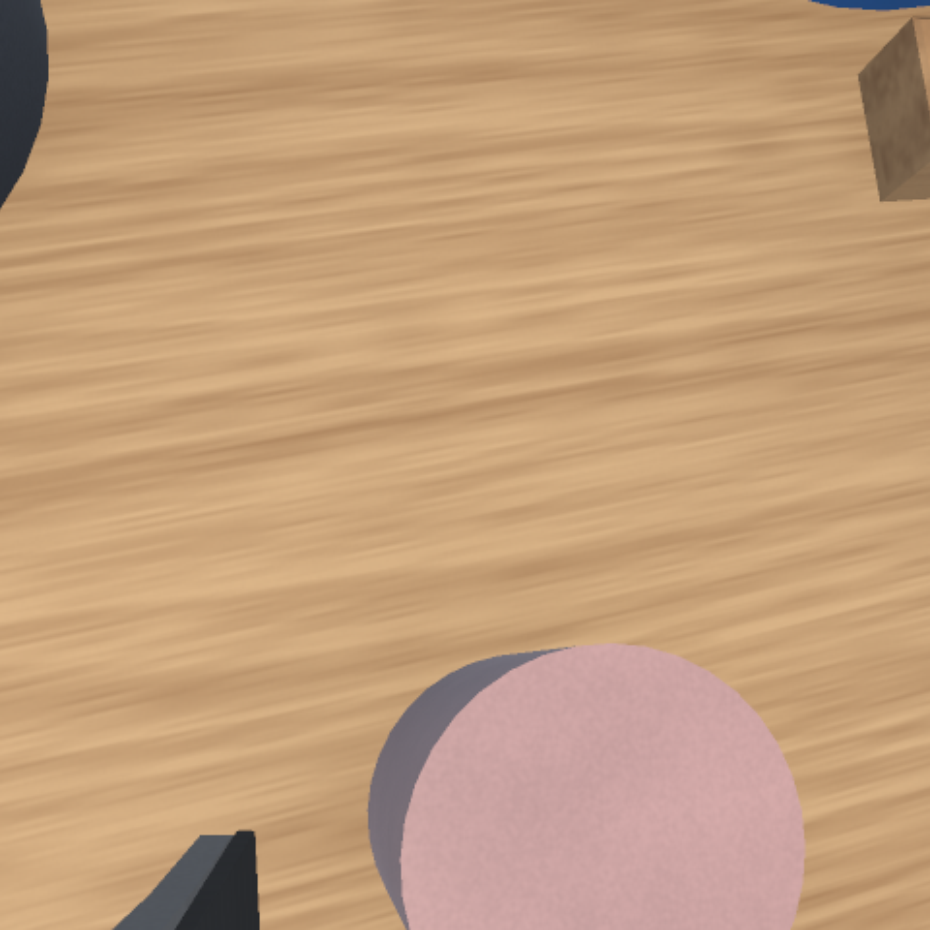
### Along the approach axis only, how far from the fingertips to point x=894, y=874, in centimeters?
5.7 cm.

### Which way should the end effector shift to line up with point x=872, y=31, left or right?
Right.

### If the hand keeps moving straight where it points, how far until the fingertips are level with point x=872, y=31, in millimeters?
108 mm.

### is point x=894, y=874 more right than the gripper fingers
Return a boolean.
True

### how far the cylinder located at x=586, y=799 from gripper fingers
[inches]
0.6 in.

